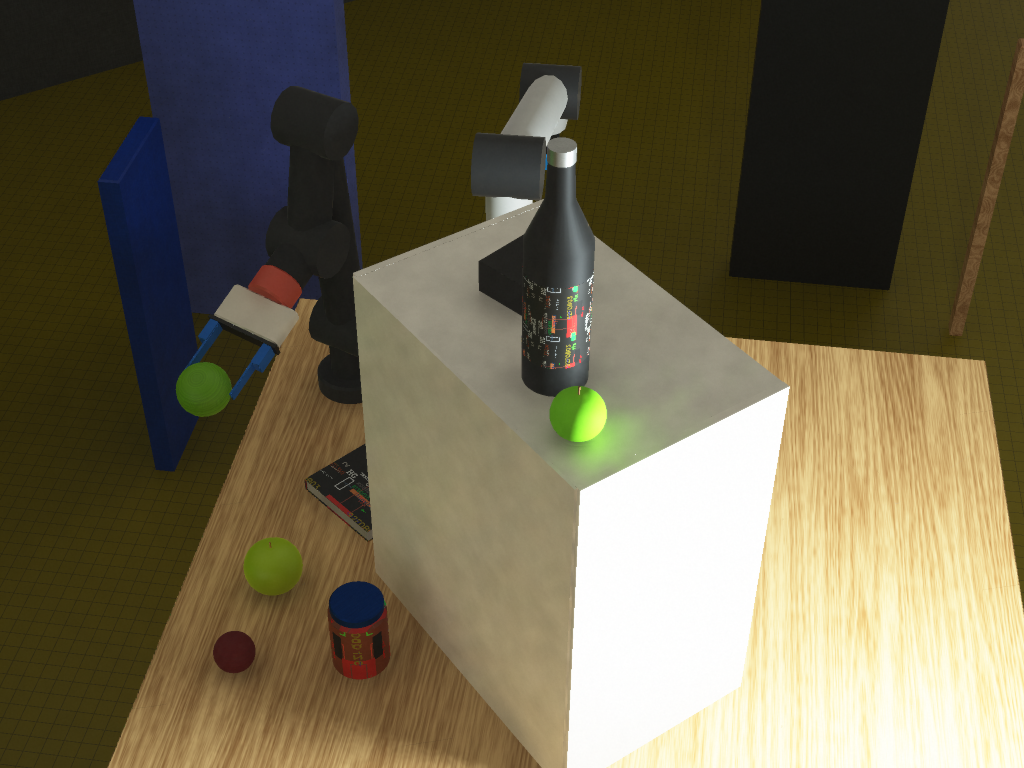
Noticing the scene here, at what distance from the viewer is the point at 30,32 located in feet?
16.249

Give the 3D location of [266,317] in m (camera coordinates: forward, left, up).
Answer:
(2.177, 0.353, 0.096)

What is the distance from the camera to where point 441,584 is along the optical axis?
6.551 feet

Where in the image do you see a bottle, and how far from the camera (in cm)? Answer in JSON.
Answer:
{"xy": [557, 281], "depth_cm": 158.3}

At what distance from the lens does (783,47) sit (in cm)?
382.0

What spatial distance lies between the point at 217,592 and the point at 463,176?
8.873ft

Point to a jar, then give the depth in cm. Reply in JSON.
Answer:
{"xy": [358, 630], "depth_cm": 198.3}

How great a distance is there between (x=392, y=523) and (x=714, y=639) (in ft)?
1.518

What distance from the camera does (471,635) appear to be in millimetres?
1975

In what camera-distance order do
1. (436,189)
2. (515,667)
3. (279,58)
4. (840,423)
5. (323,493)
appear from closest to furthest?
1. (515,667)
2. (323,493)
3. (840,423)
4. (279,58)
5. (436,189)

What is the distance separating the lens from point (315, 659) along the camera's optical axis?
2.076 m

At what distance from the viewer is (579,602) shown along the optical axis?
1.689 metres

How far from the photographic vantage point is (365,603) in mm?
1996

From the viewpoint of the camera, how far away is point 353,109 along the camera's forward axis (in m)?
2.153

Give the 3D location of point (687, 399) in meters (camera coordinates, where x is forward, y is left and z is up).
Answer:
(1.684, -0.195, -0.017)

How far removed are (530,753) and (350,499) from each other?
1.700 ft

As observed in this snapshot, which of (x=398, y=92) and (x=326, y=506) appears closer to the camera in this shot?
(x=326, y=506)

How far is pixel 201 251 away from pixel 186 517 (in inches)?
31.70

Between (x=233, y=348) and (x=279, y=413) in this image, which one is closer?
(x=279, y=413)
